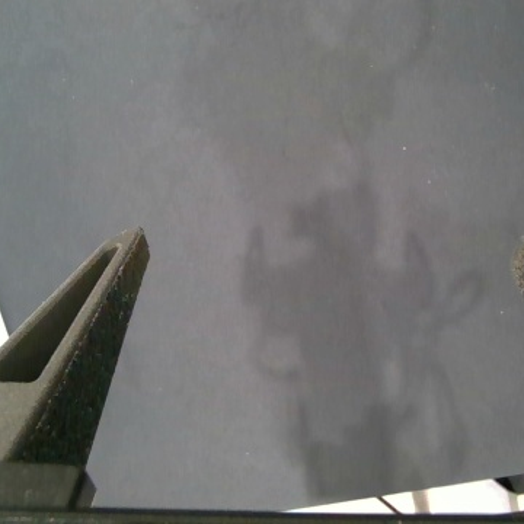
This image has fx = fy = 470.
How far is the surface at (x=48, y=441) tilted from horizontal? 84 degrees
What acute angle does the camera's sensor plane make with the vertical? 78 degrees
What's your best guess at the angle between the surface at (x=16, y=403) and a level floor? 67 degrees
